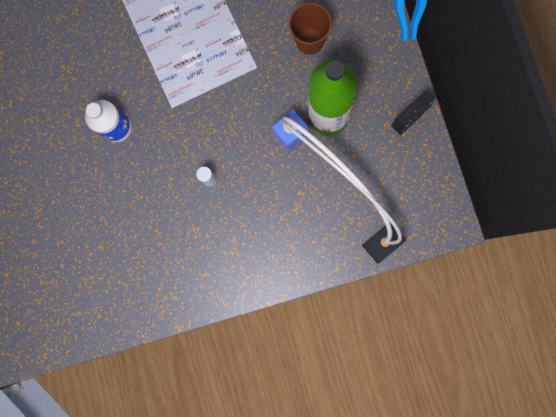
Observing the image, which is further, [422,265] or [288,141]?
[422,265]

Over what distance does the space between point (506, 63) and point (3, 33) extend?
3.625 feet

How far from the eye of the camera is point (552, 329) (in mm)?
1952

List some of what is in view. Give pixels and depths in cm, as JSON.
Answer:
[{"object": "box", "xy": [413, 112], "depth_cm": 122.3}, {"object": "cup", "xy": [310, 27], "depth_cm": 131.9}, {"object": "bottle", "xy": [331, 96], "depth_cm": 105.0}, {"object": "cylinder", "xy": [207, 176], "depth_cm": 122.3}]

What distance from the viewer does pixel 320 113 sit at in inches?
44.74

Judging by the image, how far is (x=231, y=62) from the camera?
1.330 meters

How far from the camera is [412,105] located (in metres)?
1.224

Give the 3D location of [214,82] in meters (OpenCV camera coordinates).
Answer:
(-0.142, -0.280, 1.327)

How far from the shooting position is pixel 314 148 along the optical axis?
1.118m

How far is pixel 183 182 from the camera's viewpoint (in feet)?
4.294

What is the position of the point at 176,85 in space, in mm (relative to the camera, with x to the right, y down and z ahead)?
(-226, -274, 1331)

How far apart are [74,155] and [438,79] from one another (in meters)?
0.983

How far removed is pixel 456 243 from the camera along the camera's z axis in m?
1.266

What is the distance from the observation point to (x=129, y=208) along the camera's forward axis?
1309 millimetres

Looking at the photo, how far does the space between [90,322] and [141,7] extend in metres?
0.713

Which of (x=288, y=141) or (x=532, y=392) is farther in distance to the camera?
(x=532, y=392)

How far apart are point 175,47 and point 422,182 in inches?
24.61

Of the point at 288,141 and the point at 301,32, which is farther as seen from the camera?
the point at 301,32
